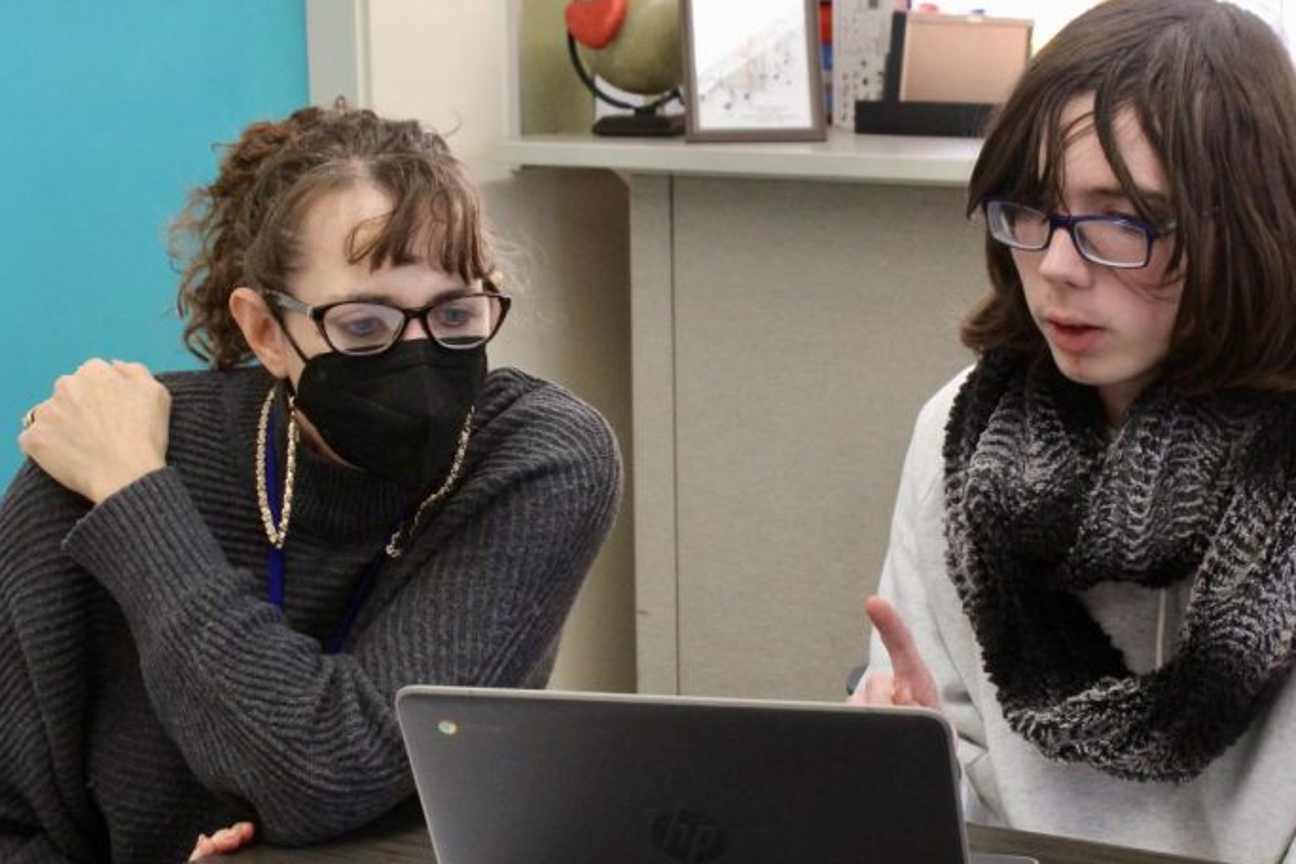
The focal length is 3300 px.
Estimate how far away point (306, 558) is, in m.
2.009
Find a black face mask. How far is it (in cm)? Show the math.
Location: (393, 408)
Edge pixels: (294, 404), (470, 408)
Span in pixels = √((470 − 294)² + (408 − 404)²) = 176 px
Physical span ≈ 10.4 cm
Depth = focal length × physical span / span in pixels = 3300 × 10.4 / 176 = 195.0 cm
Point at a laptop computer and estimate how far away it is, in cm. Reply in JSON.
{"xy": [709, 834], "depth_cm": 161.8}
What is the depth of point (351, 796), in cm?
184.1
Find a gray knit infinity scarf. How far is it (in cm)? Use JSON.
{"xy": [1151, 535], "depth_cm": 191.0}
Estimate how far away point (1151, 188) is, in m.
1.880
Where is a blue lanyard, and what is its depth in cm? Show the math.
Location: (277, 554)
Edge pixels: (266, 431), (347, 641)
Span in pixels = √((347 − 266)² + (641 − 431)²) = 225 px
Physical span ≈ 13.7 cm
Depth = focal length × physical span / span in pixels = 3300 × 13.7 / 225 = 200.9 cm
